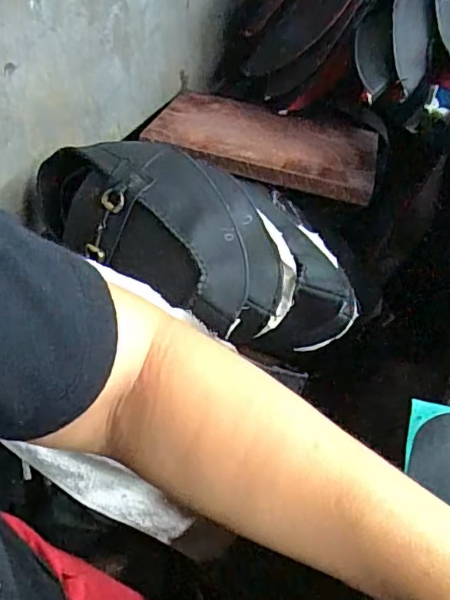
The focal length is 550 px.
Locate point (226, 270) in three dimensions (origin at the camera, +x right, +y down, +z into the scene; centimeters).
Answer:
(0.2, -2.6, 47.2)

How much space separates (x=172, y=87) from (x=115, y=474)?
0.527 m

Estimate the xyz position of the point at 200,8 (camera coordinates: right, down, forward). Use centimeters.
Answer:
(-3.2, -38.9, 72.2)

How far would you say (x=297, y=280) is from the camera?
486 millimetres

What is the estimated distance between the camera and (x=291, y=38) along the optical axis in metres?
0.684

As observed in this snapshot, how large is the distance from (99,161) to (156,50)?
0.251 meters

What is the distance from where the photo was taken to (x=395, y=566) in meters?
0.229

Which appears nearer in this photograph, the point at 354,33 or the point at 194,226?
the point at 194,226

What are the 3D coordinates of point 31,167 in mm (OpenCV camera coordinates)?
(-204, -140, 574)

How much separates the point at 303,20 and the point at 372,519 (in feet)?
2.020

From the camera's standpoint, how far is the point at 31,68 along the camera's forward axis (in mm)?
535

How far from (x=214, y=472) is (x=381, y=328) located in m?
0.404

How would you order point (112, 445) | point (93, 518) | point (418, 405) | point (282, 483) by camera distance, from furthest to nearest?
point (93, 518) → point (418, 405) → point (112, 445) → point (282, 483)

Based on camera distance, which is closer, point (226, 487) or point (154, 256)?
point (226, 487)

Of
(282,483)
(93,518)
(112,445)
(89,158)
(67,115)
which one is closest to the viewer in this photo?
(282,483)

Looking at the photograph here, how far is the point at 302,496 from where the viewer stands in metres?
0.242

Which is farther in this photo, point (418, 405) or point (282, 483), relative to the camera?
point (418, 405)

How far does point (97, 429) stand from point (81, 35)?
46.4 cm

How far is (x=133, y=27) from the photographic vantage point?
0.625 meters

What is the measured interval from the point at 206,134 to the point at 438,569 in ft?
1.795

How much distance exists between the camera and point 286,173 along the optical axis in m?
0.624

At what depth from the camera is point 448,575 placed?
22.1 centimetres

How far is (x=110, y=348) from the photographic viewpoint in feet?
0.793
